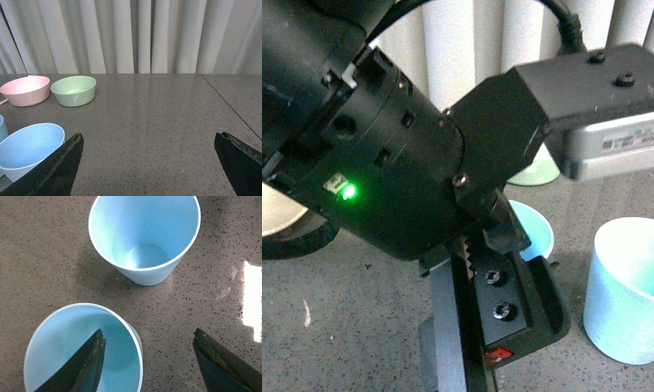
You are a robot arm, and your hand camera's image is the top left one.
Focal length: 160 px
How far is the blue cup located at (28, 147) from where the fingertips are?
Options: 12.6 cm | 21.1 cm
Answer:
21.1 cm
